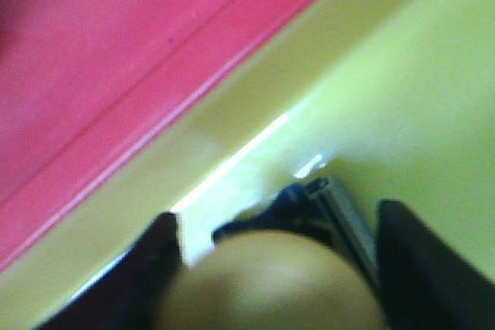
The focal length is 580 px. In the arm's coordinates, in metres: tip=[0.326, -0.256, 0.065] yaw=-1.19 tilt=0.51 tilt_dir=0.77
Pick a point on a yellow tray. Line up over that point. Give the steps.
Yellow tray: pixel (467, 78)
Going straight down, the gripper lands at: (289, 253)
Gap right in the picture ~ 0.041 m
Gap up in the picture ~ 0.040 m
Picture right, in the arm's axes = (cos(yaw), sin(yaw)) = (cos(-1.19), sin(-1.19)) = (0.372, -0.928)
Picture up, in the arm's axes = (-sin(yaw), cos(yaw)) = (0.928, 0.372)
Move = gap right * picture right + gap up * picture up = 0.041 * (0.372, -0.928) + 0.040 * (0.928, 0.372) = (0.052, -0.023) m
Target = tip + move = (0.326, -0.256) + (0.052, -0.023) = (0.378, -0.279) m
Length of the move = sqrt(0.052**2 + (-0.023)**2) = 0.057 m
Already lined up (within 0.02 m)? 0.057 >= 0.02, so no
